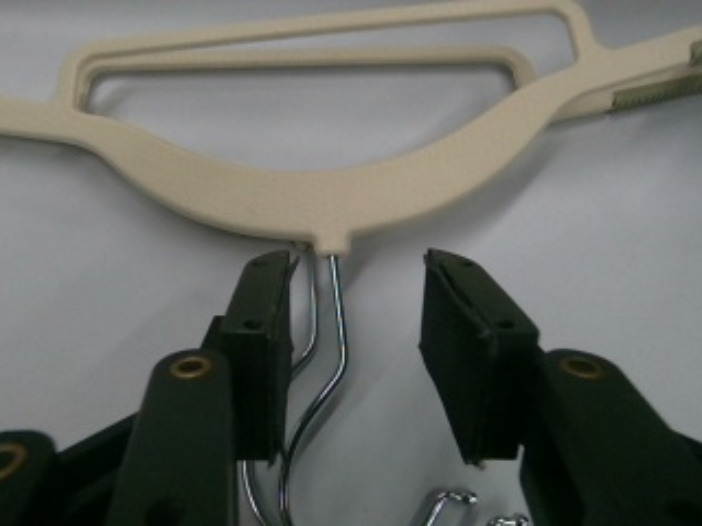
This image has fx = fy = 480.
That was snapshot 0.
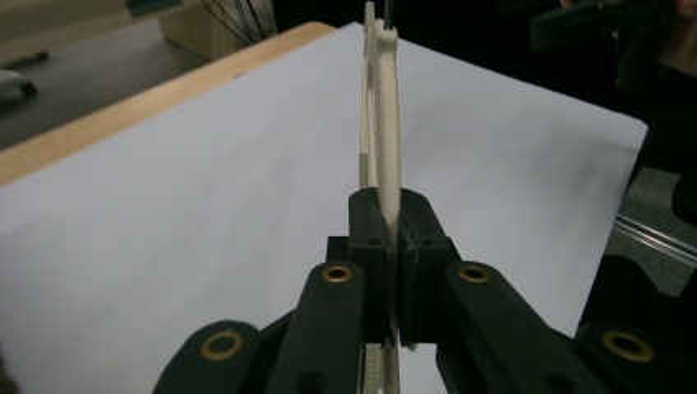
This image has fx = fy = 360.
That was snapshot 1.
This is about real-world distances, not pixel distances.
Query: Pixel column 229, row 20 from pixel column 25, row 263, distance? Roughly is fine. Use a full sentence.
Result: Pixel column 229, row 20 and pixel column 25, row 263 sit about 1.59 metres from each other.
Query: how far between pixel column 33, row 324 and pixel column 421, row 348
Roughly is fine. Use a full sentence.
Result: Taking depth into account, pixel column 33, row 324 and pixel column 421, row 348 are 0.29 metres apart.
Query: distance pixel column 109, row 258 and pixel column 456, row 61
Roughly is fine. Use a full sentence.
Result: The straight-line distance between pixel column 109, row 258 and pixel column 456, row 61 is 0.54 metres.
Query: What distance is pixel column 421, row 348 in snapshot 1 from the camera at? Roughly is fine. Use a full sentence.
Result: The scene depth at pixel column 421, row 348 in snapshot 1 is 0.26 metres.
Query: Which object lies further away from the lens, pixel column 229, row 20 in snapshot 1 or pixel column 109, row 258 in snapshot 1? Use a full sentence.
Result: Between pixel column 229, row 20 in snapshot 1 and pixel column 109, row 258 in snapshot 1, the one lying at greater depth is pixel column 229, row 20 in snapshot 1.
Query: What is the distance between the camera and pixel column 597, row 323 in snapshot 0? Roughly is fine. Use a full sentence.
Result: Looking through the camera, pixel column 597, row 323 in snapshot 0 is about 0.13 metres away.
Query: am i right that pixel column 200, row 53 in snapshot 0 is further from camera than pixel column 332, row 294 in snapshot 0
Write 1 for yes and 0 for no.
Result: 1
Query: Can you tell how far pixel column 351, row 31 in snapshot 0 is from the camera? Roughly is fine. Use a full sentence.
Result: The image puts pixel column 351, row 31 in snapshot 0 at a depth of 0.17 metres.
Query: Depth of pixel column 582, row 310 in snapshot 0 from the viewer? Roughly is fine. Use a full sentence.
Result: Looking through the camera, pixel column 582, row 310 in snapshot 0 is about 0.13 metres away.
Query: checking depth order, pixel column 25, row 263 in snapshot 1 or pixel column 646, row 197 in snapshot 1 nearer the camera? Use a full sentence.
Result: Comparing pixel column 25, row 263 in snapshot 1 and pixel column 646, row 197 in snapshot 1, the smaller distance from the camera belongs to pixel column 25, row 263 in snapshot 1.
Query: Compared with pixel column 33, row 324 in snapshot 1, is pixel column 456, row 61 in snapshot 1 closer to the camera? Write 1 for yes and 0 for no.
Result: 0
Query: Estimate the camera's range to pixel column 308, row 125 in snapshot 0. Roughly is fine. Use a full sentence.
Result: Pixel column 308, row 125 in snapshot 0 sits 0.15 metres from the camera.
